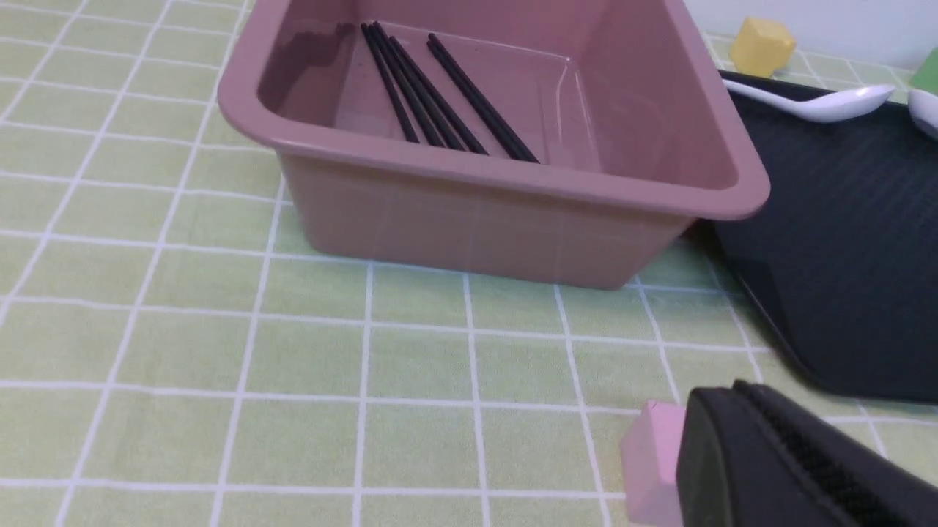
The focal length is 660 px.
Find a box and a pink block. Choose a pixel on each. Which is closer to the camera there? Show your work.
Box: at (484, 212), depth ≈ 28.1 cm
Pink block: at (651, 461), depth ≈ 24.4 cm
Comparison: 24.4 < 28.1
Answer: pink block
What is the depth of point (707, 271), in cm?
36.9
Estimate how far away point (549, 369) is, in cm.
30.2
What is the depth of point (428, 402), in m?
0.277
